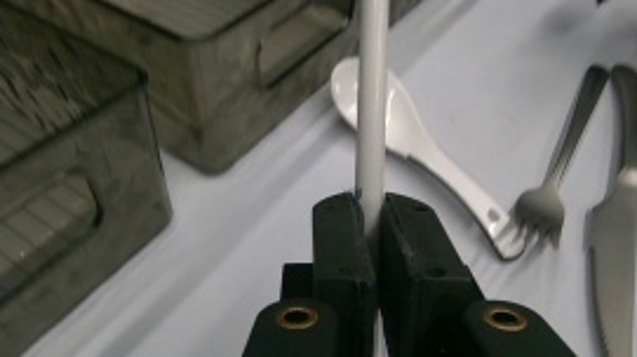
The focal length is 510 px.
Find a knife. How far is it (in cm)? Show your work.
Position in the image: (612, 214)
Opposite edges: (590, 230), (634, 232)
Size in pixels = √((634 − 590)² + (232 − 230)²) = 44 px
Physical size ≈ 2.1 cm
Depth = focal length × physical size / size in pixels = 510 × 2.1 / 44 = 24.3 cm
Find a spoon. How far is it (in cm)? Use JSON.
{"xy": [412, 144], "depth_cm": 26.5}
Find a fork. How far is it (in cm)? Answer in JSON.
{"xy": [537, 212], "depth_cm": 24.7}
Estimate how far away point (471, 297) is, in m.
0.077
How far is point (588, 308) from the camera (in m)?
0.219
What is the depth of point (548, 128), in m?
0.293
